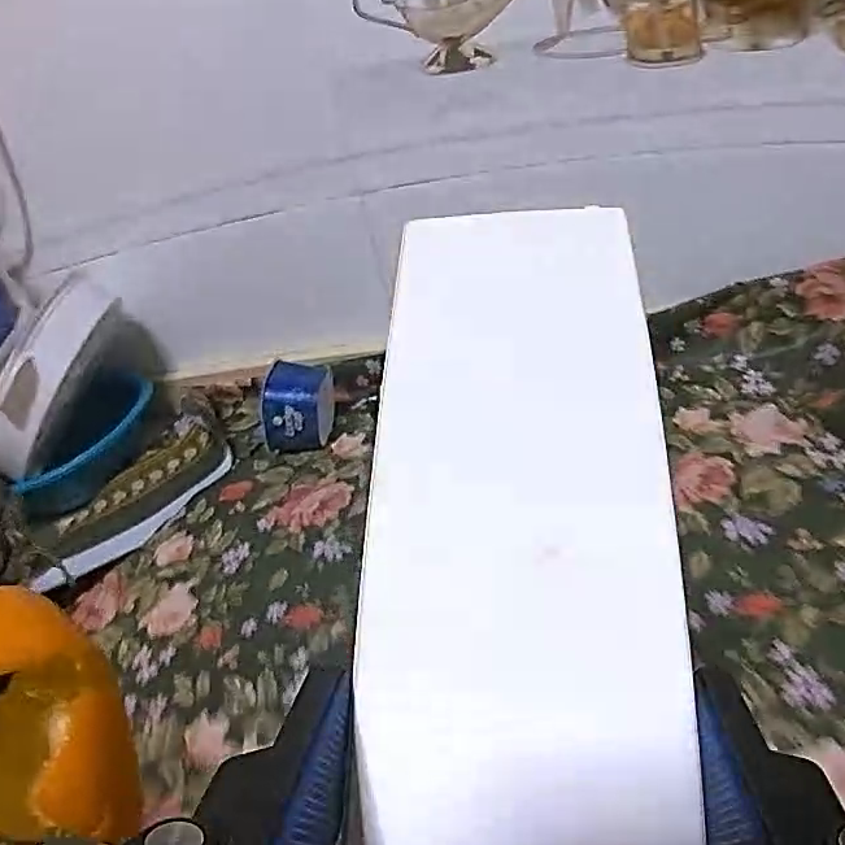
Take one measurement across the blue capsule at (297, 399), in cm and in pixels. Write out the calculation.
Actual size ~ 6.8 cm
Endpoints: (297, 362), (297, 452)
Size in pixels = 452 - 362 = 90 px
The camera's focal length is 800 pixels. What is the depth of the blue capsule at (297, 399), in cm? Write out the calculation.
Depth = focal length * actual size / size in pixels = 800 * 6.8 / 90 = 60.4 cm
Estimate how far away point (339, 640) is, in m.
0.435
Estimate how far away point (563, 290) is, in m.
0.145
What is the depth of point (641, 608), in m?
0.113
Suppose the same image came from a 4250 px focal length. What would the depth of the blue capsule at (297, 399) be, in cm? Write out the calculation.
Depth = focal length * actual size / size in pixels = 4250 * 6.8 / 90 = 321.1 cm
